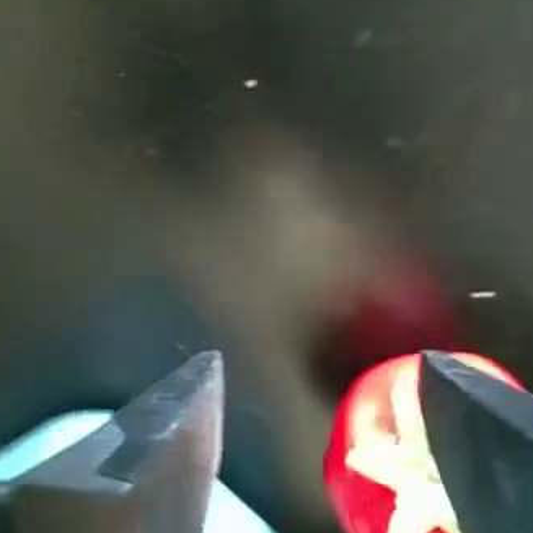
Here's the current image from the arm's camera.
**Determine the axial distance between the fingertips and the red tomato seen at (x=392, y=468). Give it in cm. No need to be exact.**
2 cm.

**Does the red tomato seen at (x=392, y=468) lie left or right of the jaws?**
Right.

**Looking through the gripper camera, what's the vertical distance between the gripper's aim line and the red tomato seen at (x=392, y=468), in cm? No need to be exact.**
4 cm down.

